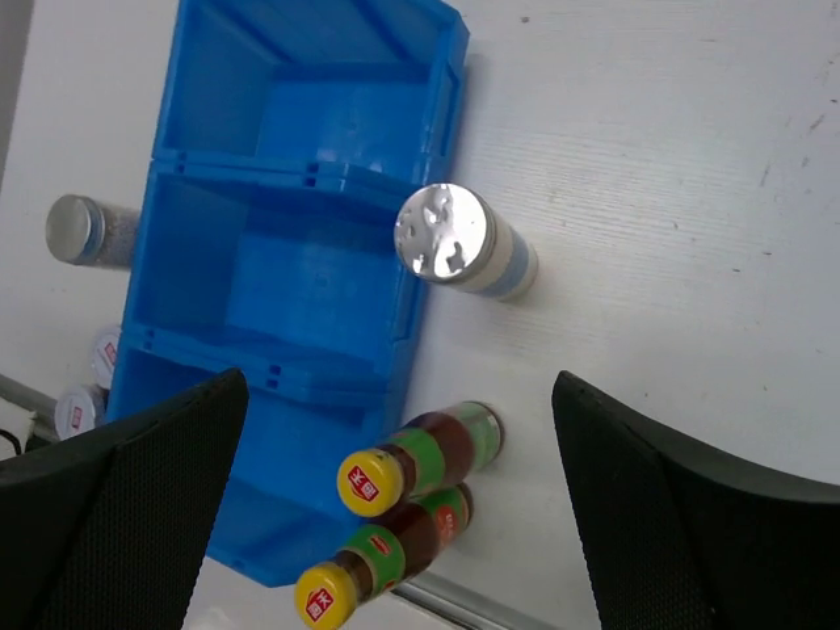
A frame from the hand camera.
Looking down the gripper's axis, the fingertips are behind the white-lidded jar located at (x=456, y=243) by 0.14m.
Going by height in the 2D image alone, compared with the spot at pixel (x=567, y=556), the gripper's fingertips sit higher.
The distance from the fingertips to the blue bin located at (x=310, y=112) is 0.44m.
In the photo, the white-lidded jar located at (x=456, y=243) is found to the right of the gripper.
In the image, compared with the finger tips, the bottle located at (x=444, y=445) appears lower.
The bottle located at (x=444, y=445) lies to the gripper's right.
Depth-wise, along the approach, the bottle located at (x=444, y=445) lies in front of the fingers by 0.06m.
